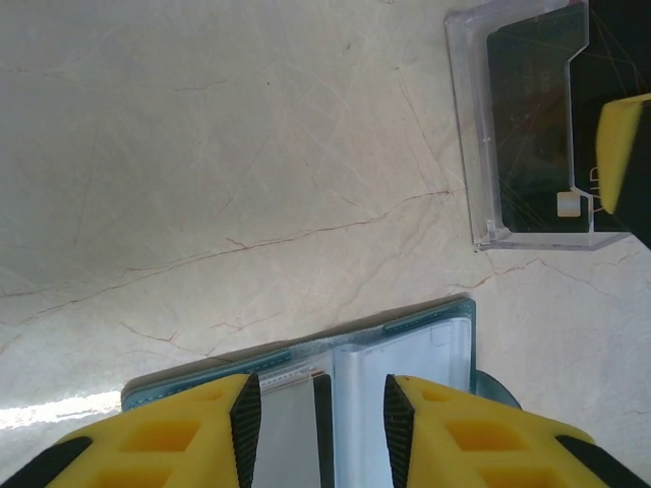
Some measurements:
(1) Tell me the distance from the camera to the flat teal card holder at pixel (407, 357). Answer in a sentence.
Solution: The z-distance from the camera to the flat teal card holder at pixel (407, 357) is 17.3 centimetres.
(2) Does the camera see the surface at (495, 139) at a greater distance than the surface at (198, 272)?
Solution: yes
(3) Work out how far the surface at (405, 160) is from the camera's viewpoint. Answer in a sentence.
Solution: The depth of the surface at (405, 160) is 16.6 centimetres.
(4) please estimate depth for the surface at (343, 84)
Answer in a sentence.
Solution: From the lens, the surface at (343, 84) is about 14.7 centimetres away.
(5) Not the pixel distance, the real one: how far is the surface at (268, 426) from the flat teal card holder at pixel (407, 357)? Answer in a sentence.
Solution: The Euclidean distance from the surface at (268, 426) to the flat teal card holder at pixel (407, 357) measures 6.6 centimetres.
(6) What is the distance between the surface at (495, 139) and the surface at (469, 132), measured point to point? Answer in a sentence.
Solution: The actual distance between the surface at (495, 139) and the surface at (469, 132) is close to 1.3 centimetres.
(7) Compare the surface at (469, 132) with the surface at (156, 54): which one is closer to the camera? Answer in a sentence.
Solution: Looking at the surface at (469, 132) and the surface at (156, 54), what sits nearer the lens is the surface at (156, 54).
(8) Estimate the camera's range to the surface at (268, 426). Answer in a sentence.
Solution: Seen from the camera, the surface at (268, 426) lies at a depth of 14.3 centimetres.
